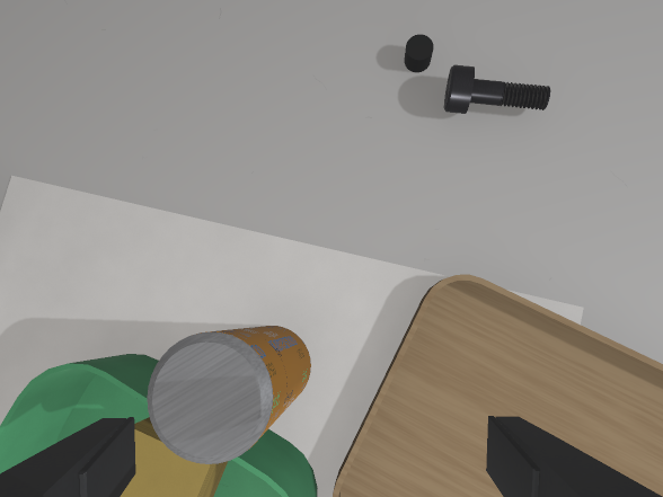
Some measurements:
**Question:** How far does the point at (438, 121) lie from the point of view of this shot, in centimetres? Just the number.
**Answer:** 34.2

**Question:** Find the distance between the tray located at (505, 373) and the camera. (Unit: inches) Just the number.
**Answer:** 12.3

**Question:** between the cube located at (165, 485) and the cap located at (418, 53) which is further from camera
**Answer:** cap

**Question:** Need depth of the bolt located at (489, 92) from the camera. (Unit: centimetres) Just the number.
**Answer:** 31.9

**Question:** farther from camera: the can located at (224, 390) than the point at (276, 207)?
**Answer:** no

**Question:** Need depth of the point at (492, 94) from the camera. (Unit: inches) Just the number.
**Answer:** 12.6

